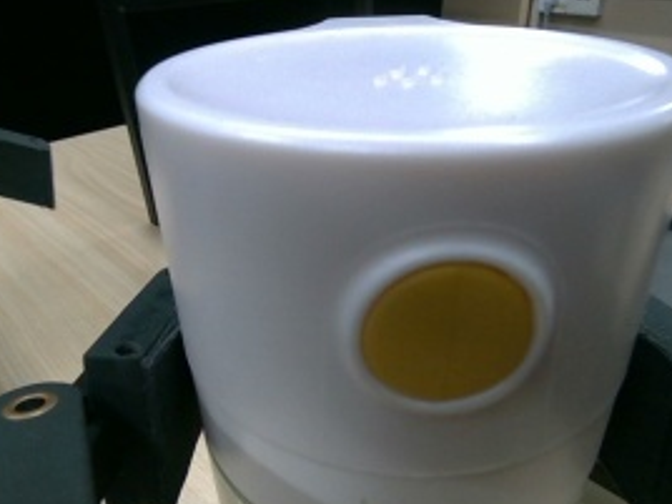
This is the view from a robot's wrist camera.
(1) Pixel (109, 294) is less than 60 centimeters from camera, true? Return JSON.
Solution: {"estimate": true}
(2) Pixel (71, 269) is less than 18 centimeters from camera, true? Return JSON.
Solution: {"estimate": false}
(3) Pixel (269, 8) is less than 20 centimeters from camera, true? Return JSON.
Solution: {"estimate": false}
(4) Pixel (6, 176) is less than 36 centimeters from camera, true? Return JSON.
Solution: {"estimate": true}
